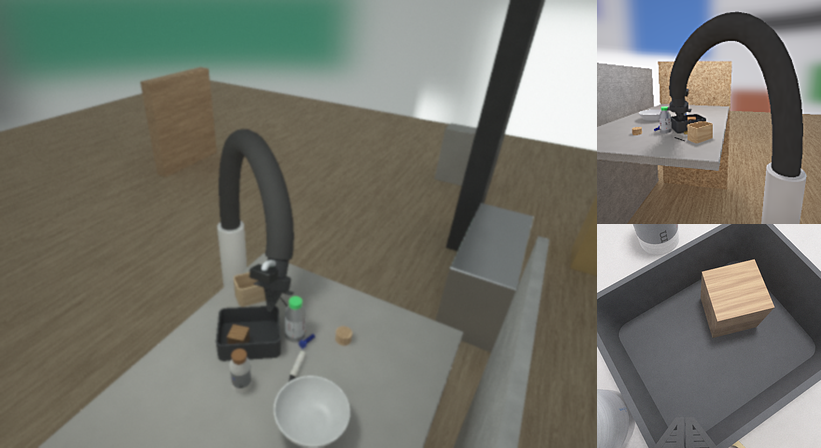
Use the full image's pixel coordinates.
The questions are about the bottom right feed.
Q: Please find the distance between the cube at (734, 298) and the gripper's fingertips.
A. 49mm B. 143mm C. 84mm
A: C.
